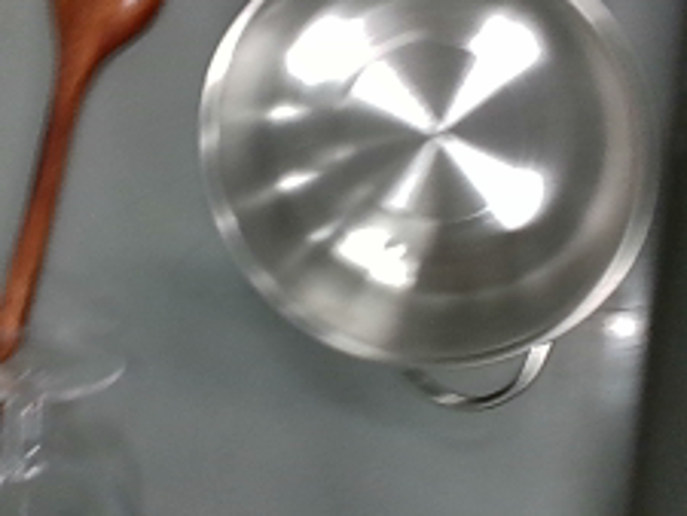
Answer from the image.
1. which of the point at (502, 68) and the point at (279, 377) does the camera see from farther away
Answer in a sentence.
The point at (279, 377), it's more distant.
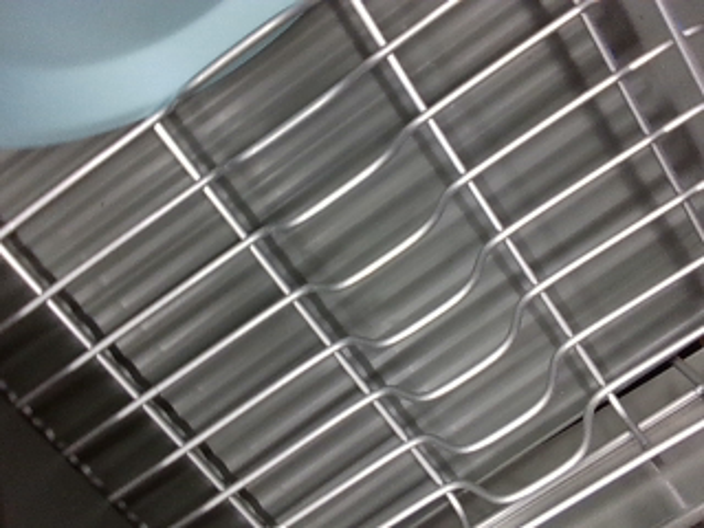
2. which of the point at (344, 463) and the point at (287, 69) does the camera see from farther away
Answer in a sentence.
The point at (344, 463), it's more distant.
